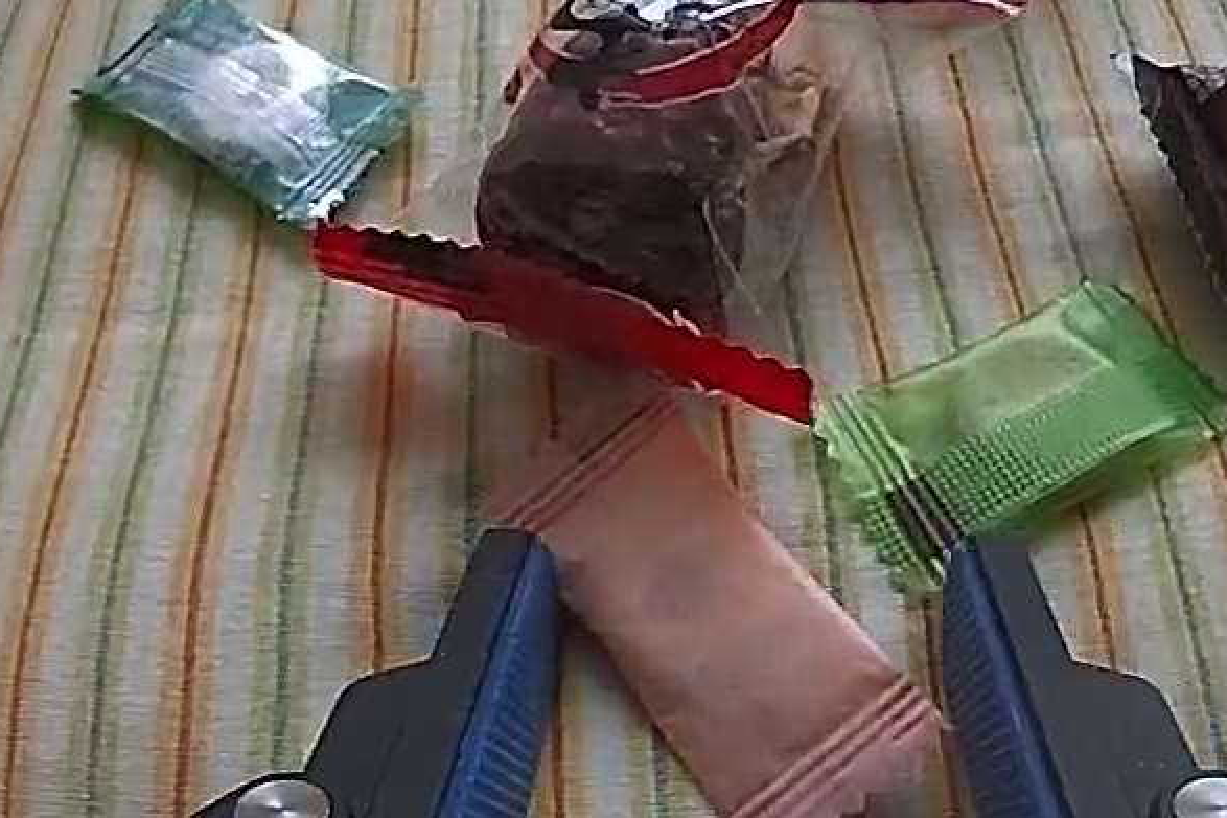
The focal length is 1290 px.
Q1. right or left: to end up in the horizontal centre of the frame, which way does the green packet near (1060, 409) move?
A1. Left

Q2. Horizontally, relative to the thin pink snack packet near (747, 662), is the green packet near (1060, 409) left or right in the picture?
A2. Right

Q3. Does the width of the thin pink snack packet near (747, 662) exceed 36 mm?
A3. No

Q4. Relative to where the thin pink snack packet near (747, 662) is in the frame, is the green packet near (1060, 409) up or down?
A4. Up

